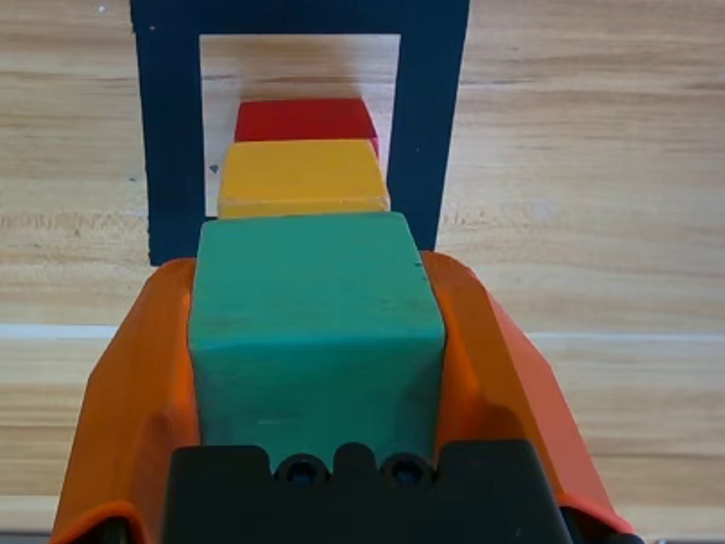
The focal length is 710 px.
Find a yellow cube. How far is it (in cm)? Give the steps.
Pixel: (294, 176)
Edge pixels: (222, 181), (380, 173)
Apparent size = √((380 - 222)² + (181 - 173)²) = 158 px
Physical size ≈ 3.6 cm
Distance = focal length × physical size / apparent size = 710 × 3.6 / 158 = 16.2 cm
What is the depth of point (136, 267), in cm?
25.7
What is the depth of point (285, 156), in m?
0.168
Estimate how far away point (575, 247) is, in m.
0.251
